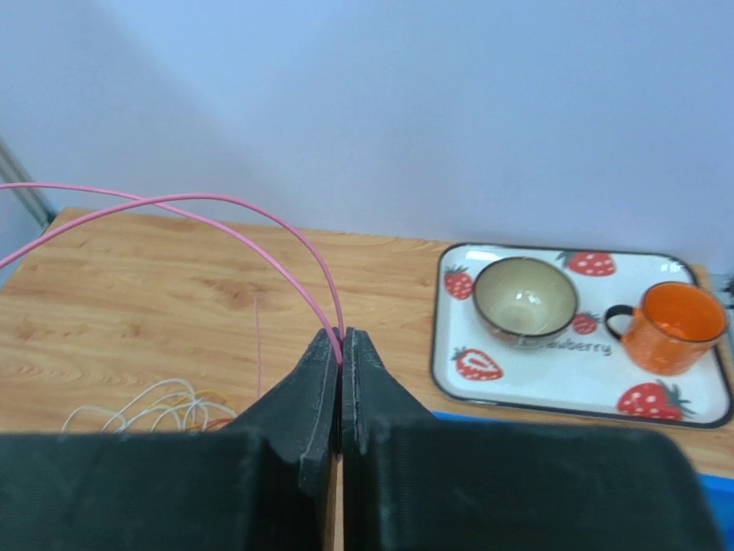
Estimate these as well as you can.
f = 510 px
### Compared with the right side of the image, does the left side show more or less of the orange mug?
Less

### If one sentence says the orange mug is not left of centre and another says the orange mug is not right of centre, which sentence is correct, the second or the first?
The first

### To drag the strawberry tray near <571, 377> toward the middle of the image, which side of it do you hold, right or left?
Left

